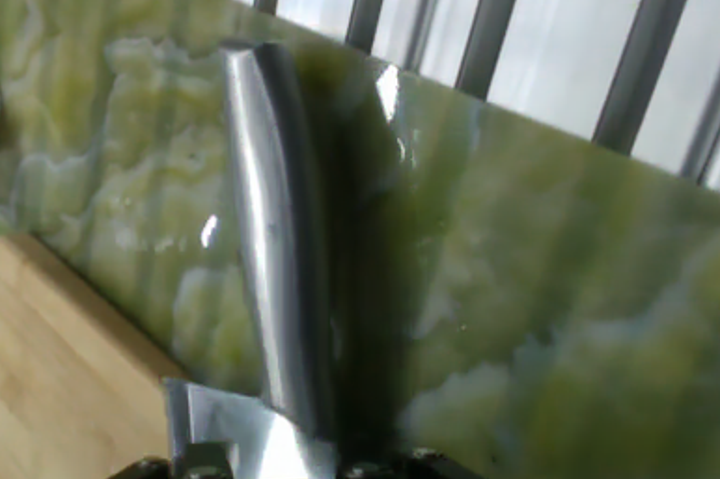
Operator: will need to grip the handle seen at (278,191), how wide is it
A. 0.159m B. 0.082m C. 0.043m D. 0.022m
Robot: D. 0.022m
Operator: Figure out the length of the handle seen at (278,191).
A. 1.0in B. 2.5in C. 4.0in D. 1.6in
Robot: C. 4.0in
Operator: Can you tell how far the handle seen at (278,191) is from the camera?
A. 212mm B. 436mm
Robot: A. 212mm
